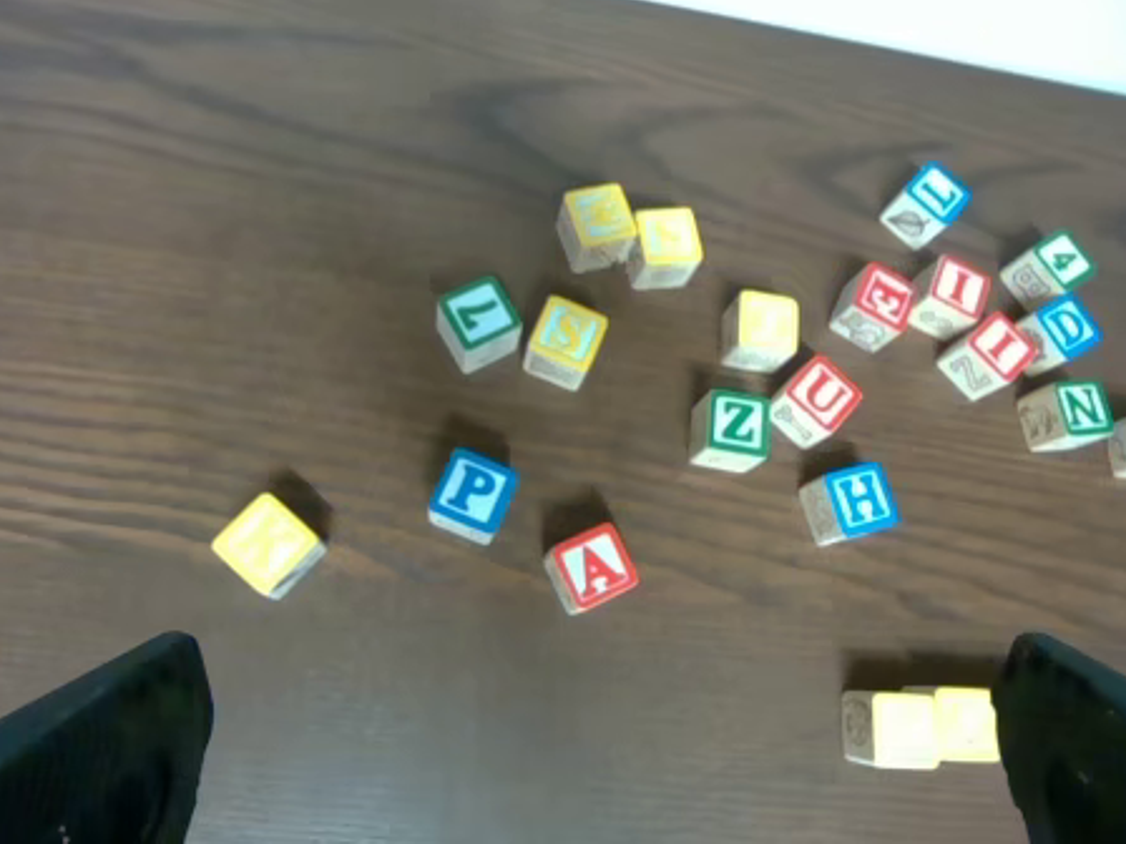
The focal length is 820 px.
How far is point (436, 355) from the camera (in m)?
0.397
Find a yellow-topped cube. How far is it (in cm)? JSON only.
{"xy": [667, 257], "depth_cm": 40.4}
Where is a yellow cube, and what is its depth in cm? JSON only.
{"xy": [270, 546], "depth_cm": 32.7}
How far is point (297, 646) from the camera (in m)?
0.345
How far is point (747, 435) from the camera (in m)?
0.380
